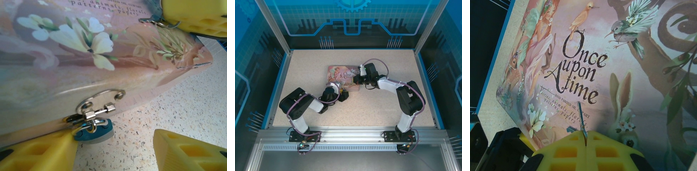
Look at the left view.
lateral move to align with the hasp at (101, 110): 0.008 m left
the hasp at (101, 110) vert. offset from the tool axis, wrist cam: 0.026 m up
